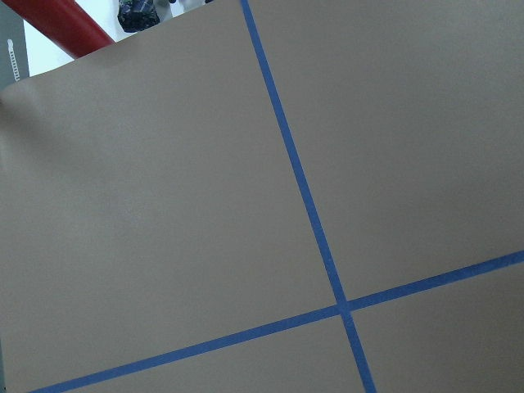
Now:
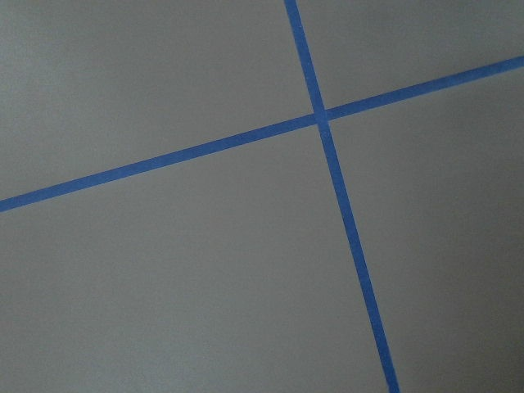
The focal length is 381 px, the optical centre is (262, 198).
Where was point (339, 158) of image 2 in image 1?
[363, 346]
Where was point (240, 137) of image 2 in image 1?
[273, 326]
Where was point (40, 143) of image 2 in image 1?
[116, 329]
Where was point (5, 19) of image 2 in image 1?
[100, 232]
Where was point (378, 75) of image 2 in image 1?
[393, 270]
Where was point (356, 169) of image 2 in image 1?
[380, 358]
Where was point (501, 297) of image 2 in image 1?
out of view
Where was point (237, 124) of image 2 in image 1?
[270, 313]
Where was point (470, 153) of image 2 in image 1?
[492, 343]
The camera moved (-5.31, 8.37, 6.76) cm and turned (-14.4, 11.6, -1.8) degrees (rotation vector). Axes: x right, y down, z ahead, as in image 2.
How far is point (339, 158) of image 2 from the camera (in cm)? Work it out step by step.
Same point in image 1: (363, 346)
Lens distortion: small
Corrected for the turn = (363, 346) rotated by (14.4, -11.6, 1.8) degrees = (277, 242)
Shift in y = 242 − 158 = 84 px
Pixels from centre = 242 − 198 = 44 px
Depth = (focal length × move down − pixels from centre × move ahead) ÷ shift = (381 × 8.37 − 44 × 6.76) ÷ 84 = (3188.97 − 297.44) ÷ 84 = 2891.53 ÷ 84 = 34.4 cm
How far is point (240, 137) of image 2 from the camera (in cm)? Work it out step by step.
Same point in image 1: (273, 326)
Lens distortion: small
Corrected for the turn = (273, 326) rotated by (14.4, -11.6, 1.8) degrees = (194, 226)
Shift in y = 226 − 137 = 89 px
Pixels from centre = 226 − 198 = 28 px
Depth = (focal length × move down − pixels from centre × move ahead) ÷ shift = (381 × 8.37 − 28 × 6.76) ÷ 89 = (3188.97 − 189.28) ÷ 89 = 2999.69 ÷ 89 = 33.7 cm
